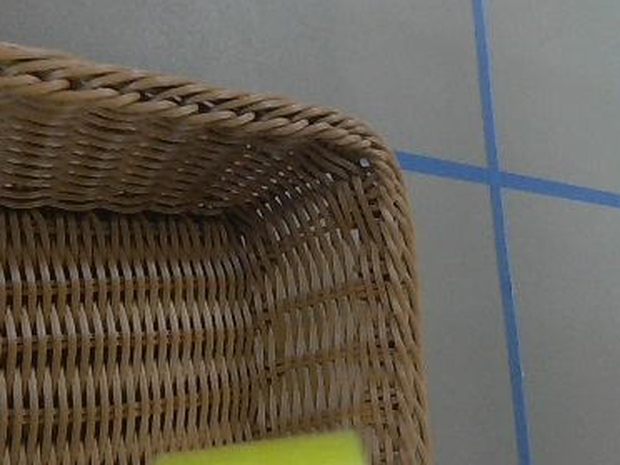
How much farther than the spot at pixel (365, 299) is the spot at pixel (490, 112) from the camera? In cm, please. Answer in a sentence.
From the camera, the spot at pixel (490, 112) is more distant than the spot at pixel (365, 299) by 19.0 cm.
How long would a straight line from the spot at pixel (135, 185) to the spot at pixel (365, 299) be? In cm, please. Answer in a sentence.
The actual distance between the spot at pixel (135, 185) and the spot at pixel (365, 299) is close to 9.5 cm.
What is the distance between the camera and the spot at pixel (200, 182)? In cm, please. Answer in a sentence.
In camera coordinates, the spot at pixel (200, 182) has a depth of 28.5 cm.
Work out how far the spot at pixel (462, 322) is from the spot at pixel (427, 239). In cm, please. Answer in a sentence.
The straight-line distance between the spot at pixel (462, 322) and the spot at pixel (427, 239) is 5.0 cm.
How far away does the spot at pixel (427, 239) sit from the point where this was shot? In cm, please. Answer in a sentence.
The distance between the camera and the spot at pixel (427, 239) comes out to 42.5 cm.
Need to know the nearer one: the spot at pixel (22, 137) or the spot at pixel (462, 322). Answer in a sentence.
The spot at pixel (22, 137) and the spot at pixel (462, 322) differ in depth, and the closer of them is the spot at pixel (22, 137).
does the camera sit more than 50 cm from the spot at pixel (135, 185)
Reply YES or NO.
NO
